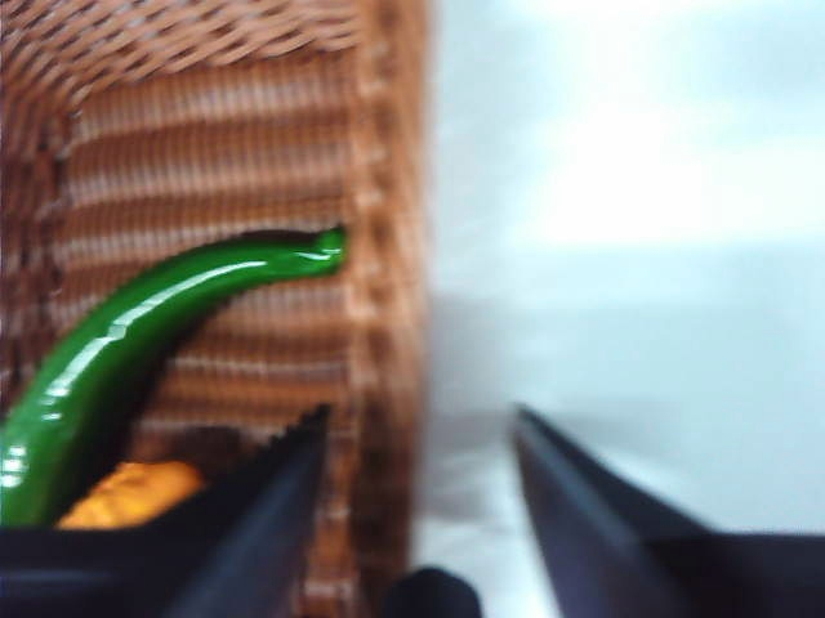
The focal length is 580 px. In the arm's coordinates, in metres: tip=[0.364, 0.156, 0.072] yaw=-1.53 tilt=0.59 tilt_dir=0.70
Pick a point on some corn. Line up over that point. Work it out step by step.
Corn: at (128, 495)
Spot straight below the gripper: (490, 423)
Offset right in the image ≈ -0.089 m
Offset up in the image ≈ -0.019 m
Image right, in the arm's axes = (cos(yaw), sin(yaw)) = (cos(-1.53), sin(-1.53)) = (0.041, -0.999)
Image up, in the arm's axes = (-sin(yaw), cos(yaw)) = (0.999, 0.041)
Move = offset right × image right + offset up × image up = -0.089 × (0.041, -0.999) + (-0.019) × (0.999, 0.041) = (-0.023, 0.088) m
Goal = tip + move = (0.364, 0.156) + (-0.023, 0.088) = (0.341, 0.244) m
Distance to move = √((-0.023)² + 0.088²) = 0.091 m
Lined up before moving (within 0.02 m)? 0.091 ≥ 0.02, so no
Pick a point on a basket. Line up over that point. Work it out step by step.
Basket: at (380, 258)
Spot straight below the gripper: (490, 423)
Offset right in the image ≈ -0.009 m
Offset up in the image ≈ 0.039 m
Image right, in the arm's axes = (cos(yaw), sin(yaw)) = (cos(-1.53), sin(-1.53)) = (0.041, -0.999)
Image up, in the arm's axes = (-sin(yaw), cos(yaw)) = (0.999, 0.041)
Move = offset right × image right + offset up × image up = -0.009 × (0.041, -0.999) + 0.039 × (0.999, 0.041) = (0.039, 0.011) m
Goal = tip + move = (0.364, 0.156) + (0.039, 0.011) = (0.403, 0.167) m
Distance to move = √(0.039² + 0.011²) = 0.041 m
Lined up before moving (within 0.02 m)? 0.041 ≥ 0.02, so no
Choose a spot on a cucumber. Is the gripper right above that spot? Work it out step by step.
Cucumber: at (142, 336)
Spot straight below the gripper: (490, 423)
Offset right in the image ≈ -0.094 m
Offset up in the image ≈ 0.024 m
Image right, in the arm's axes = (cos(yaw), sin(yaw)) = (cos(-1.53), sin(-1.53)) = (0.041, -0.999)
Image up, in the arm's axes = (-sin(yaw), cos(yaw)) = (0.999, 0.041)
Move = offset right × image right + offset up × image up = -0.094 × (0.041, -0.999) + 0.024 × (0.999, 0.041) = (0.020, 0.095) m
Goal = tip + move = (0.364, 0.156) + (0.020, 0.095) = (0.384, 0.251) m
Distance to move = √(0.020² + 0.095²) = 0.097 m
Lined up (within 0.02 m)? 0.097 ≥ 0.02, so no
